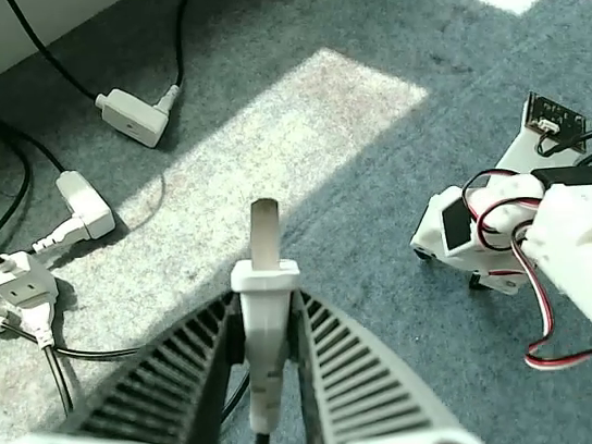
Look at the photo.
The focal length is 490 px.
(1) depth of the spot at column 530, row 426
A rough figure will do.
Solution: 34 cm.
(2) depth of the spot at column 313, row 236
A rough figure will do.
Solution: 39 cm.
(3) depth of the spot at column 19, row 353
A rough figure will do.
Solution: 34 cm.
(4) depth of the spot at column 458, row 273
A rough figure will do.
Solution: 39 cm.
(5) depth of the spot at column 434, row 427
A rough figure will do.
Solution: 8 cm.
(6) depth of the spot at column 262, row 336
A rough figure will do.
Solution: 12 cm.
